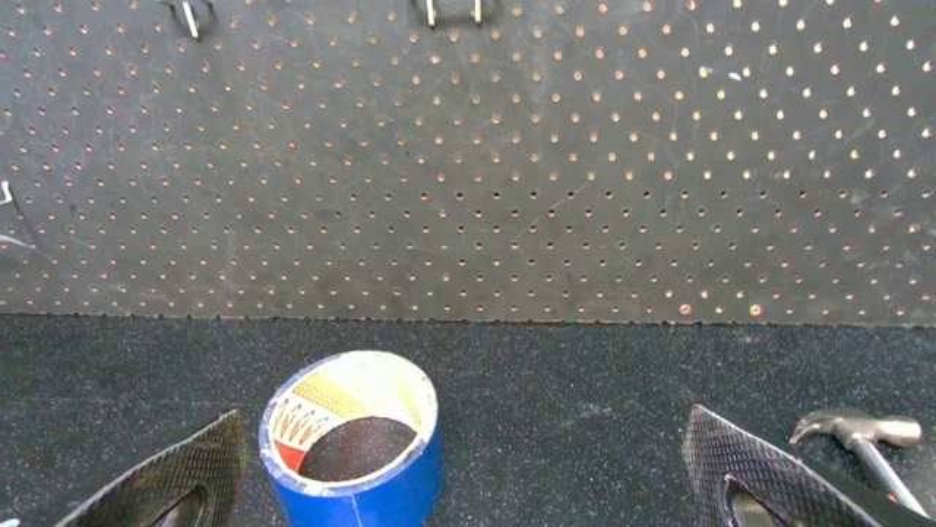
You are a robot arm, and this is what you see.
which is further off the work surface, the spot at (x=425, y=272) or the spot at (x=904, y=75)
It's the spot at (x=904, y=75).

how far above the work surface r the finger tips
The drop is 0.156 meters.

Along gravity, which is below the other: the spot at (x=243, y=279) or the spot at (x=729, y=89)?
The spot at (x=243, y=279) is lower.

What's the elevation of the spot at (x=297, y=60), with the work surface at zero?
It's 0.193 meters up.

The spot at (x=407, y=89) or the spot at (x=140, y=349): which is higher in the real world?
It's the spot at (x=407, y=89).

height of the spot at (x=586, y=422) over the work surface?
Its height is 0.000 meters.

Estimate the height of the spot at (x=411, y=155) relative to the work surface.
Its height is 0.131 meters.

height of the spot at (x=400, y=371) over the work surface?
Its height is 0.044 meters.

